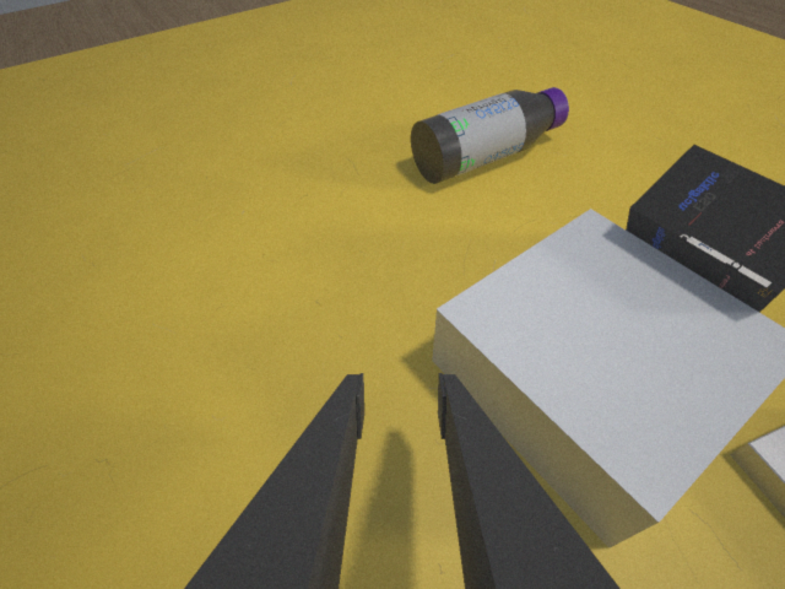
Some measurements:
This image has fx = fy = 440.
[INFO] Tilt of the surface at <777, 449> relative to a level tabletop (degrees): 0°
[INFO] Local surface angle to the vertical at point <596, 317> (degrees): 90°
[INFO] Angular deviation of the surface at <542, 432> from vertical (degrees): 0°
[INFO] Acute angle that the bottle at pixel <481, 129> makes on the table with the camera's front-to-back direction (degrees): 63°
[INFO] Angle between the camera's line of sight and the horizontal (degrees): 51°
